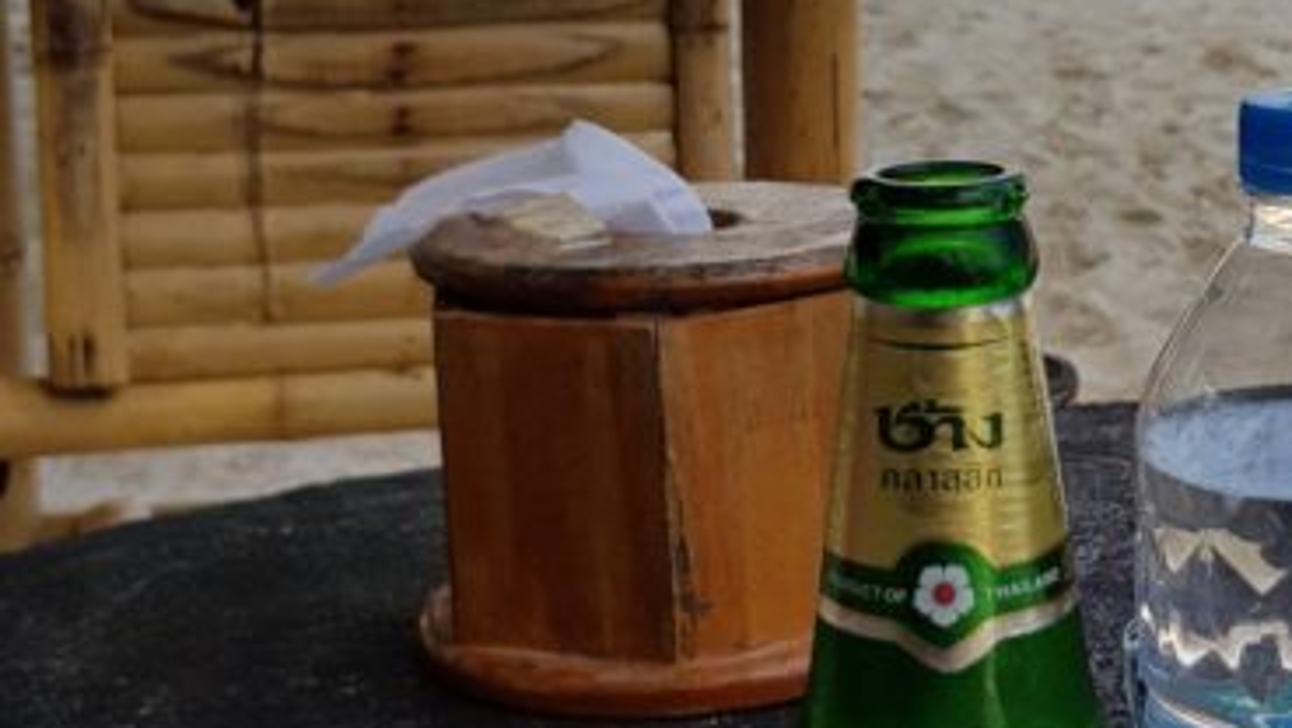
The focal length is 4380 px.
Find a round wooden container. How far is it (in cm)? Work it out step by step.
Location: (635, 453)
Edges: (593, 708), (705, 187)
Size in pixels = sqrt((705 - 593)**2 + (708 - 187)**2) = 533 px
True size ~ 11.7 cm
Depth = focal length * true size / size in pixels = 4380 * 11.7 / 533 = 96.1 cm
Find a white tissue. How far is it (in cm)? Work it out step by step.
Location: (537, 176)
Edges: (323, 260), (684, 176)
Size in pixels = sqrt((684 - 323)**2 + (260 - 176)**2) = 371 px
True size ~ 8.5 cm
Depth = focal length * true size / size in pixels = 4380 * 8.5 / 371 = 100.4 cm
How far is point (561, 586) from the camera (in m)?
0.959
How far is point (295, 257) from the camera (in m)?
1.503
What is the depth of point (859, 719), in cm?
64.8
